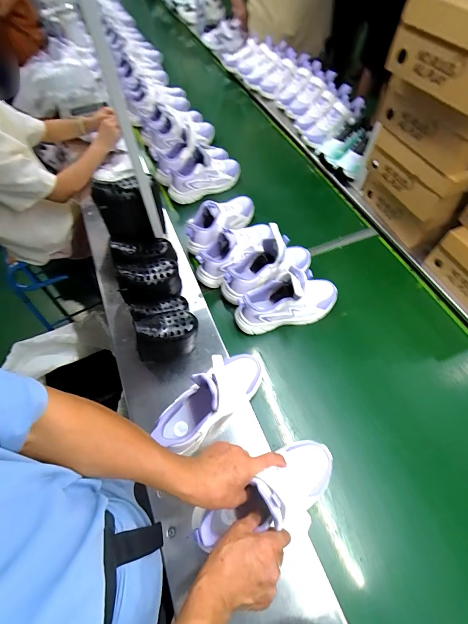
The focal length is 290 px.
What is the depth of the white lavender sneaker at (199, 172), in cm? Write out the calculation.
Edge pixels: (171, 176), (240, 175)
Physical size parallel to the image plane ≈ 22.6 cm
Size in pixels = √((240 - 171)² + (176 - 175)²) = 69 px
Distance = focal length · physical size / size in pixels = 290 · 22.6 / 69 = 95.0 cm
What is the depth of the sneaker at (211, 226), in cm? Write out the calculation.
Edge pixels: (185, 236), (251, 199)
Physical size parallel to the image plane ≈ 21.7 cm
Size in pixels = √((251 - 185)² + (236 - 199)²) = 76 px
Distance = focal length · physical size / size in pixels = 290 · 21.7 / 76 = 82.8 cm
